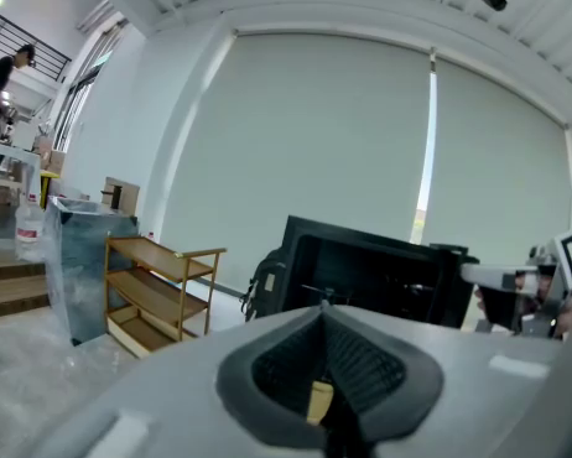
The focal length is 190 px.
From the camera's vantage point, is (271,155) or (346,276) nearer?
(346,276)

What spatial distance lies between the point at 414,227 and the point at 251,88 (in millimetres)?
1431

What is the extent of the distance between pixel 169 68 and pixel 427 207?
84.80 inches

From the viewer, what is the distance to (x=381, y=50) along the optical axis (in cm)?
90.1

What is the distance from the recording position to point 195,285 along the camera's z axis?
4.251 feet

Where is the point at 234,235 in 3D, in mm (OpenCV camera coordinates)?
(-326, 44, 1181)

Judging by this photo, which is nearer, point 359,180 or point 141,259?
point 141,259

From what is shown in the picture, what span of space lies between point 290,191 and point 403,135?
778 mm

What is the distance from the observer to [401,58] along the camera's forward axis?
87.0cm

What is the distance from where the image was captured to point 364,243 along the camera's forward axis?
349 millimetres

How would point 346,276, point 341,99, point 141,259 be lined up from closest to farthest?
point 346,276, point 141,259, point 341,99

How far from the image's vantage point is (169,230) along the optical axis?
1.311m

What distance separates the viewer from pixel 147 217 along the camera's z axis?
1.164 meters

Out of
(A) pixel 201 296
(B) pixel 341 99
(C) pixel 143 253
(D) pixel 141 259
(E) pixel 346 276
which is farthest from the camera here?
(A) pixel 201 296

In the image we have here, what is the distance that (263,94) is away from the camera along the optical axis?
1.119 meters

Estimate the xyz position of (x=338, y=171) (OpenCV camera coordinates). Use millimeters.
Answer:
(301, -335, 1016)

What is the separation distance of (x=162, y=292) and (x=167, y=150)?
0.930 metres

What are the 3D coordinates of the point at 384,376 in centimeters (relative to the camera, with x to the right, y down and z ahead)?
(3.9, 6.4, 6.1)

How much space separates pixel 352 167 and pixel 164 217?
1.354m

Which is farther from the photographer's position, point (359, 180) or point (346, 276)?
point (359, 180)

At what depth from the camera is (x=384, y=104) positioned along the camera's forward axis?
36.56 inches

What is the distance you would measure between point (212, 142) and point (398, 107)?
4.177 ft

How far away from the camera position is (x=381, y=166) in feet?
3.128
